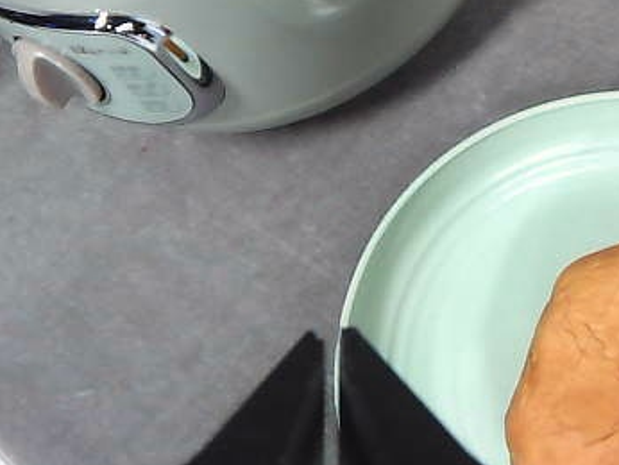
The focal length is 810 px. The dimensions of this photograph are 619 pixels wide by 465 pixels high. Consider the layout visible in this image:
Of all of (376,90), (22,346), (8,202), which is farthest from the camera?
(8,202)

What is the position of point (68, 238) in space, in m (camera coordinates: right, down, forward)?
(-0.118, 0.003, 0.403)

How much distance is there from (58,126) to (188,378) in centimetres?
16.5

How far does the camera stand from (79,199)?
1.344ft

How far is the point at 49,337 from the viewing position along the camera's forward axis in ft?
1.270

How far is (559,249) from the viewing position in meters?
0.308

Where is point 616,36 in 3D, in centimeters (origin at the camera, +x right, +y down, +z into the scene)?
(12.8, -8.2, 33.1)

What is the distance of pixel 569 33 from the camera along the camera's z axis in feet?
1.116

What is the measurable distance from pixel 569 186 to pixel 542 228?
19mm

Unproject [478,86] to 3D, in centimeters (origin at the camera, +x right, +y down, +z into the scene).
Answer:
(7.4, -6.4, 34.8)

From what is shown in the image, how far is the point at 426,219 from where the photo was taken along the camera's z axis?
318mm

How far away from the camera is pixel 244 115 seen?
0.334 meters

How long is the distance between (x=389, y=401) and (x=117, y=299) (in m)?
0.295

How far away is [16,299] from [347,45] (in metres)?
0.210

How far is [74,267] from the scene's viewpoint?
0.396 meters

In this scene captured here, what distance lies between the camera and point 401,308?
12.44 inches

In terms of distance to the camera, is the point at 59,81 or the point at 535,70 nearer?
the point at 59,81

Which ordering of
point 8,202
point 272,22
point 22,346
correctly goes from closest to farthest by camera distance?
point 272,22
point 22,346
point 8,202

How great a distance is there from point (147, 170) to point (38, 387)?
0.111 meters

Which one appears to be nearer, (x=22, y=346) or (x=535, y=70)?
(x=535, y=70)

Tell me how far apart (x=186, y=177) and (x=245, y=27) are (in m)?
0.119

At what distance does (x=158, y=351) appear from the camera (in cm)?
36.3
